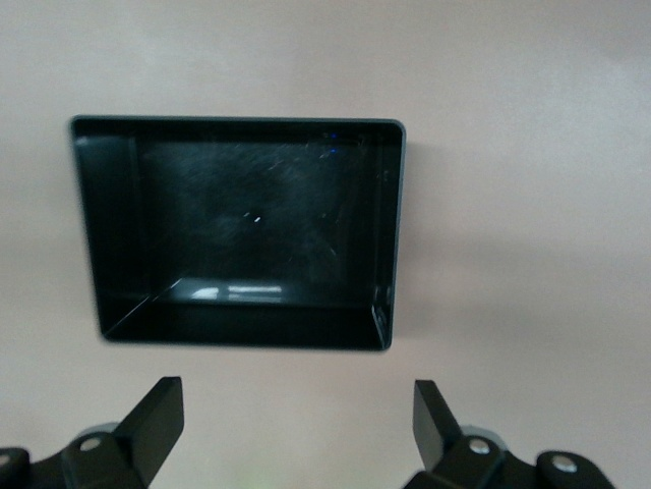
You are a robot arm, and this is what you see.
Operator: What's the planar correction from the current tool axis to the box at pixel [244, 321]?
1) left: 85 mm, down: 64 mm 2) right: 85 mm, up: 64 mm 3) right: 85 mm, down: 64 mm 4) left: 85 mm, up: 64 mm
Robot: 1
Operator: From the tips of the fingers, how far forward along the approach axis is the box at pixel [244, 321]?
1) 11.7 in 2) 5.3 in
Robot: 1
